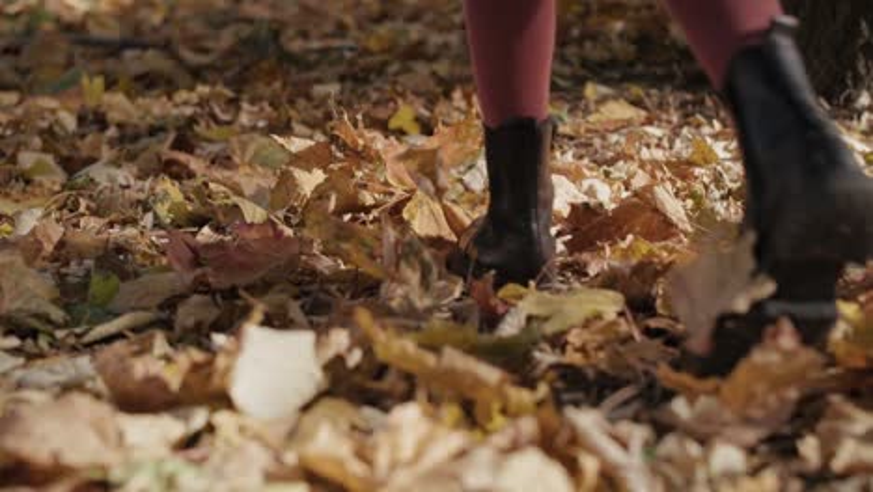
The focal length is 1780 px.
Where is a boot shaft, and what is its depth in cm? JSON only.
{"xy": [519, 172], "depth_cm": 176.0}
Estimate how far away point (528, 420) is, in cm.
142.3
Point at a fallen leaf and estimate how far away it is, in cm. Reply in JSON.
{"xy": [235, 256], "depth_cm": 181.4}
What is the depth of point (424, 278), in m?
1.67
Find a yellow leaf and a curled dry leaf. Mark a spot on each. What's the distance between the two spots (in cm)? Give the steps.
Yellow leaf: pixel (571, 308), depth ~ 161.6 cm
Curled dry leaf: pixel (450, 371), depth ~ 145.3 cm
Difference in the image plane ~ 12.1 cm
Depth difference = 161.6 - 145.3 = 16.3 cm
Distance = sqrt(difference in the image plane**2 + depth difference**2) = sqrt(12.1**2 + 16.3**2) = 20.3 cm
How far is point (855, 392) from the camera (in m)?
1.52
